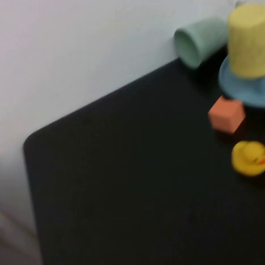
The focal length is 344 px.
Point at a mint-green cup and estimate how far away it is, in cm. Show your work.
Location: (200, 40)
Opposite edges: (195, 22), (208, 57)
Span in pixels = sqrt((208 - 195)^2 + (57 - 22)^2) = 37 px
Actual span: about 7.3 cm
Depth = focal length * actual span / span in pixels = 344 * 7.3 / 37 = 67.9 cm
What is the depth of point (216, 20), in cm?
71.6
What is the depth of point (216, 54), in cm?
71.6
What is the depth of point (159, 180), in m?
0.518
